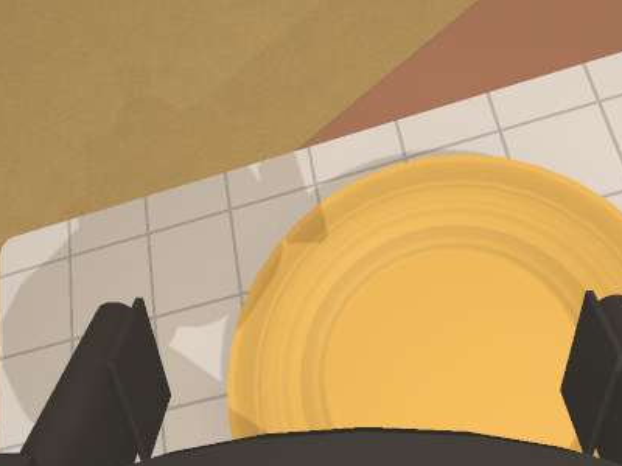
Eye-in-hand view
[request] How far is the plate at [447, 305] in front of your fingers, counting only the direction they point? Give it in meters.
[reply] 0.150 m
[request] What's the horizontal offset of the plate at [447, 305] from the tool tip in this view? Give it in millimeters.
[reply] Right by 43 mm
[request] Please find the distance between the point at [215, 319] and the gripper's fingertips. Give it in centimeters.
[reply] 23.2 cm
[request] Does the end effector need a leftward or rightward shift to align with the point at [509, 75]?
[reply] Right
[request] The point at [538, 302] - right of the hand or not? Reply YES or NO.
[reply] YES
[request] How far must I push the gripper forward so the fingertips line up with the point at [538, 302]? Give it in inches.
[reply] 5.6 in
